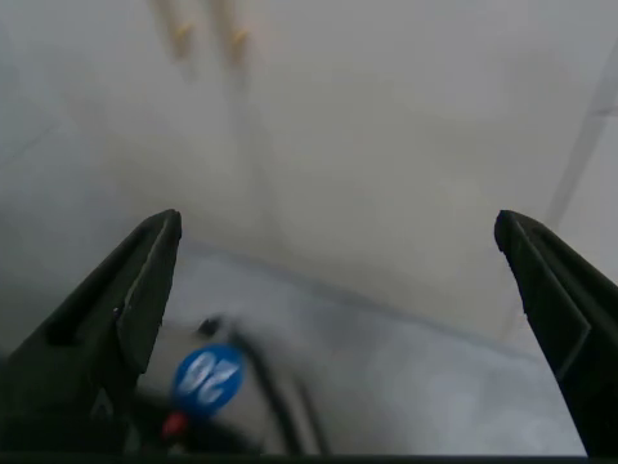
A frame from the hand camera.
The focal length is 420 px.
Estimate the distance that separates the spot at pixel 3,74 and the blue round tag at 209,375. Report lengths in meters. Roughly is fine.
0.51 m

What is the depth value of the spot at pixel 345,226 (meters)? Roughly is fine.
Depth: 0.54 m.

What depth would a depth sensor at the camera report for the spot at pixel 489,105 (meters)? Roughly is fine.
I'd say 0.33 m.

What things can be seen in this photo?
Two dark gripper fingers, a round blue patch with white marks, a small red spot, dark cable-like shapes, two small yellowish spots, a pale panel

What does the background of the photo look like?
A blurry, pale wall or panel beside a grey surface

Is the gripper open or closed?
The gripper is open, with its two dark fingers wide apart.

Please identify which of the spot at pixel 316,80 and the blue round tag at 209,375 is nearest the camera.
The spot at pixel 316,80 is the nearer one.

